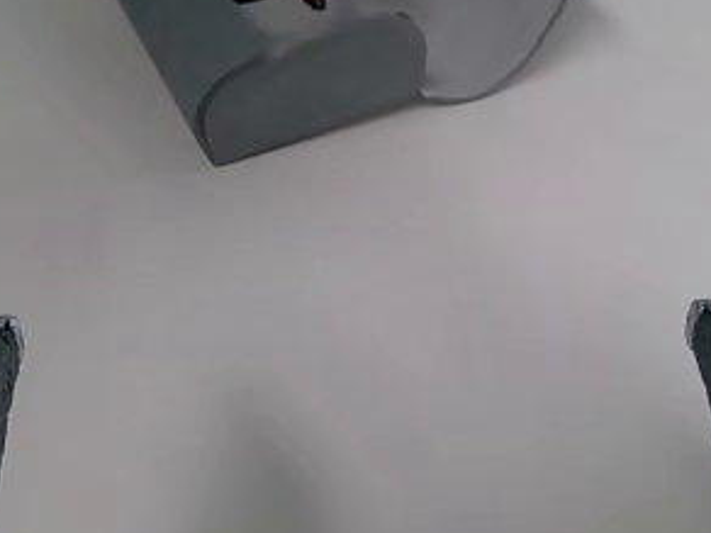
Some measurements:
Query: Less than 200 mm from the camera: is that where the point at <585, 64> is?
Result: No
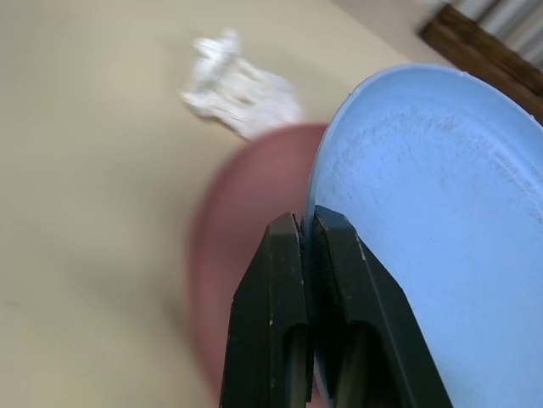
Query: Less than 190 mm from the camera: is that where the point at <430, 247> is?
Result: Yes
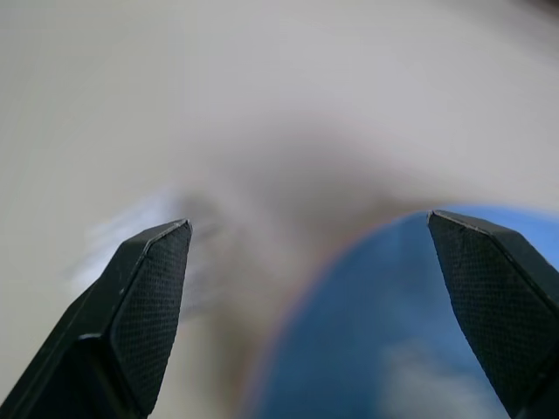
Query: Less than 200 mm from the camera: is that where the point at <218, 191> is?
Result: Yes
